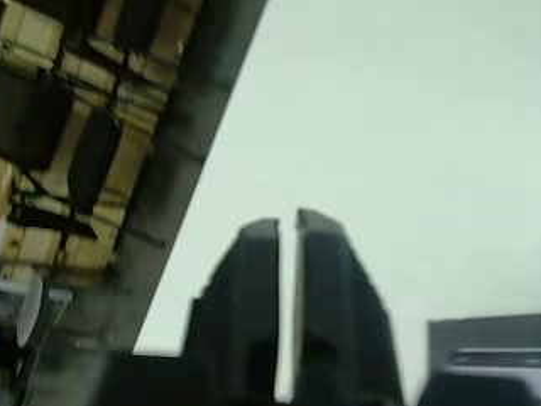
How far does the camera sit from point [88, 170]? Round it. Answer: Approx. 267 centimetres.
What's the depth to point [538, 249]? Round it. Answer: Approx. 27 centimetres.
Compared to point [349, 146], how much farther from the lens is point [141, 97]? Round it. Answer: Approx. 268 centimetres.
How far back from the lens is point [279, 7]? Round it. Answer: Approx. 58 centimetres.
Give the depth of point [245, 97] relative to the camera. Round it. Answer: Approx. 58 centimetres.
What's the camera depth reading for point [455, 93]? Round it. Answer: Approx. 35 centimetres.
